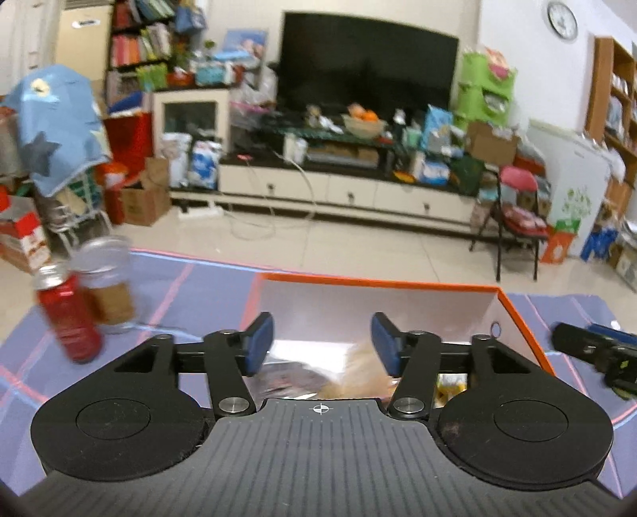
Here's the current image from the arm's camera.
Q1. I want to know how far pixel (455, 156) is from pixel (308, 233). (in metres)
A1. About 0.89 m

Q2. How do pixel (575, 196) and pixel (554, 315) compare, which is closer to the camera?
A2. Pixel (554, 315)

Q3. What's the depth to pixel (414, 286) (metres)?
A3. About 0.31 m

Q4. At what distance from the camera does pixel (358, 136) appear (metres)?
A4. About 1.45 m

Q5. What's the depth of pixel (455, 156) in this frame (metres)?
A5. About 1.44 m

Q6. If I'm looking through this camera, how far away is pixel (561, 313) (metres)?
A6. About 0.45 m

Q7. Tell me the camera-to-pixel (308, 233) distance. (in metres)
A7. About 1.44 m

